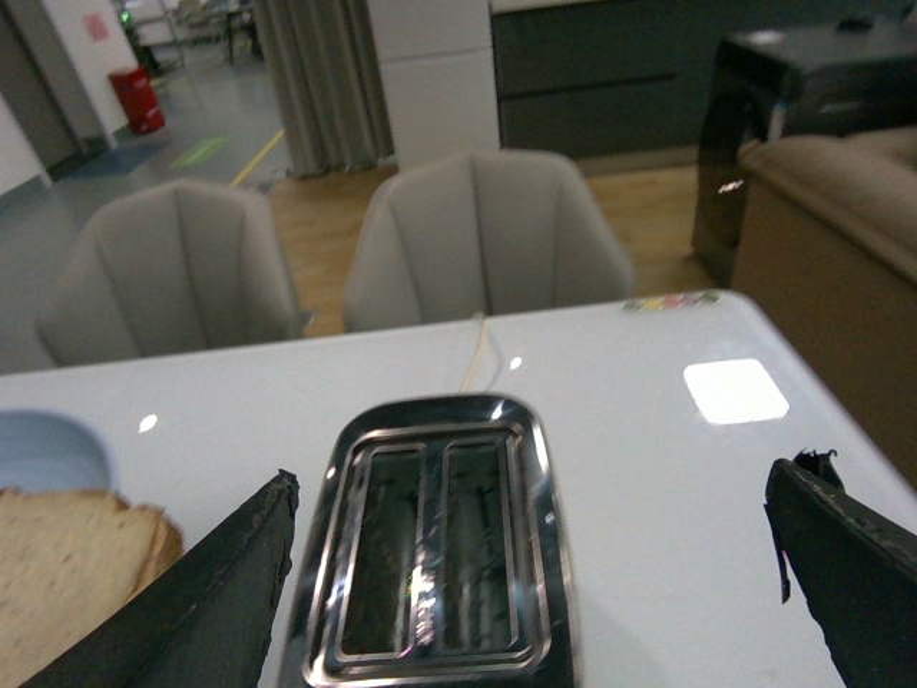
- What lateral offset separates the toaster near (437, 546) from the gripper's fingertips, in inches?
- left by 0.9 inches
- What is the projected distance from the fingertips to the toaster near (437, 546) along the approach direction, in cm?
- 15.4 centimeters
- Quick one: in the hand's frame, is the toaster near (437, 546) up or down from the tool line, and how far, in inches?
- down by 7.7 inches
